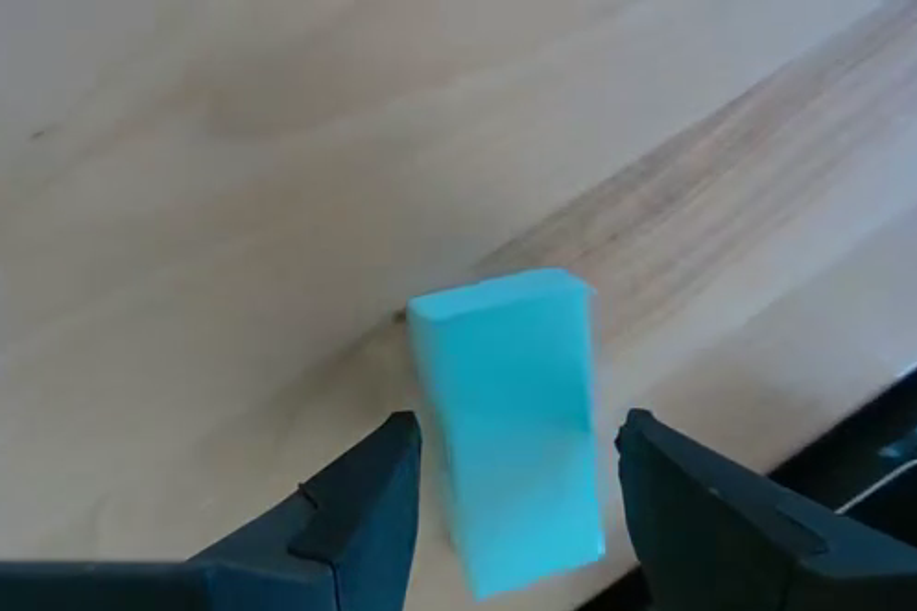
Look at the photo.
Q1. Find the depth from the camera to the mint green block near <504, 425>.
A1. Roughly 4.3in from the viewpoint.

